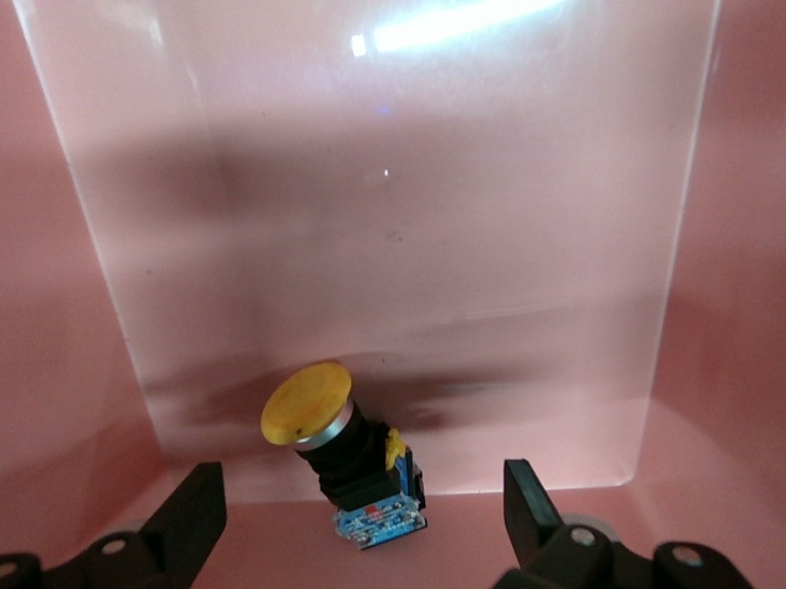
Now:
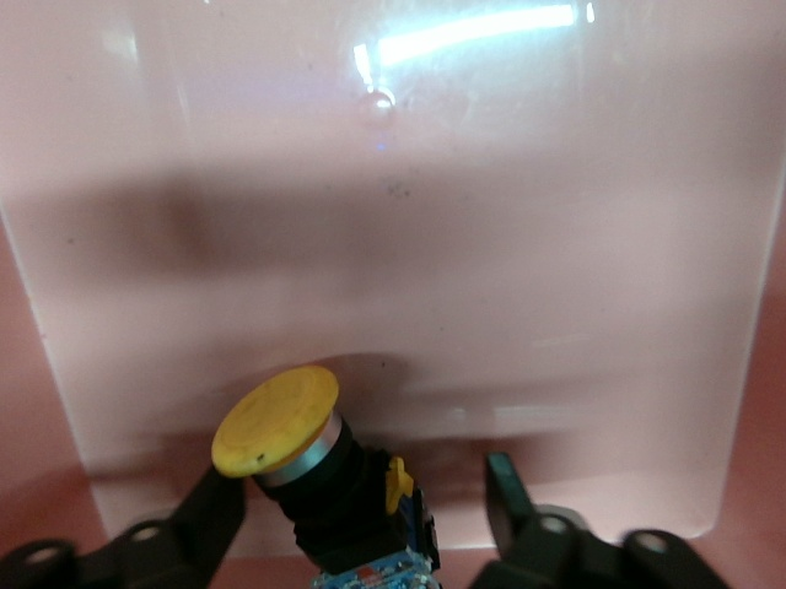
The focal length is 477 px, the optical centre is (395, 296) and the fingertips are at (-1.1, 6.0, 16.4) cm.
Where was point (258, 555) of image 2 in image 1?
[290, 499]
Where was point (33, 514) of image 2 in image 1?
[103, 464]
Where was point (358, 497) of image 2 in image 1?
[365, 457]
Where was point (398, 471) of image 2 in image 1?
[394, 438]
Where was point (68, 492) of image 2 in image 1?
[136, 441]
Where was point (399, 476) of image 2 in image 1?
[395, 442]
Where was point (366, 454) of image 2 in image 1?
[371, 426]
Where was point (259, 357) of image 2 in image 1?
[290, 354]
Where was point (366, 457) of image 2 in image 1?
[371, 428]
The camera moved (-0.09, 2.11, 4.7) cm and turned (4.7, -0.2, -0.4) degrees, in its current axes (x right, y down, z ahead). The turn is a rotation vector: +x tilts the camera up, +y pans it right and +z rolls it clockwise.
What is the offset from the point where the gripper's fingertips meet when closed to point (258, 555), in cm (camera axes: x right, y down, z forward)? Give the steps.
Match in image 1: (290, 499)
Lens distortion: small
Corrected for the turn = (290, 499) rotated by (-4.7, 0.2, 0.4) degrees = (286, 546)
Disparity in x = 286 − 258 = 28 px
Pixels from centre = 286 − 395 = -109 px
Depth = (focal length × move right − pixels from centre × move ahead) ÷ disparity = (477 × (-0.09) − (-109) × 4.7) ÷ 28 = (-42.93 − (-512.3)) ÷ 28 = 469.37 ÷ 28 = 16.8 cm
Right of the camera = (x − centre x) × depth ÷ focal length = (258 − 395) × 16.8 ÷ 477 = -4.8 cm
Down from the camera = (y − centre y) × depth ÷ focal length = (555 − 296) × 16.8 ÷ 477 = 9.1 cm
Offset = (right, down, depth) − fingertips = (-4.8, 9.1, 16.8) − (-1.1, 6.0, 16.4) = (-3.7, 3.1, 0.4) cm
Would the fingertips close on that exact spot? no
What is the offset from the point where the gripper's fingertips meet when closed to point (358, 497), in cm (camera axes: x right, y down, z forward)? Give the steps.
Match in image 1: (365, 457)
Lens distortion: small
Corrected for the turn = (365, 457) rotated by (-4.7, 0.2, 0.4) degrees = (364, 502)
Disparity in x = 364 − 358 = 6 px, too small to triangulate
Depth by eye ≈ 13.6 cm
Right of the camera = (x − centre x) × depth ÷ focal length = (358 − 395) × 13.6 ÷ 477 = -1.1 cm
Down from the camera = (y − centre y) × depth ÷ focal length = (497 − 296) × 13.6 ÷ 477 = 5.7 cm
Offset = (right, down, depth) − fingertips = (-1.1, 5.7, 13.6) − (-1.1, 6.0, 16.4) = (0.0, -0.3, -2.8) cm
Would the fingertips close on that exact spot? maybe
